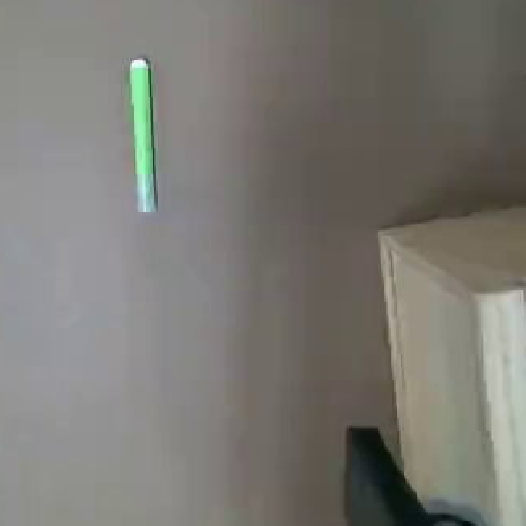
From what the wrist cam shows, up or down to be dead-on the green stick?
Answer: Up
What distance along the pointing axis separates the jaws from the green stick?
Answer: ~41.3 cm
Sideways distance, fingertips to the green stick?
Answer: 5.1 cm left
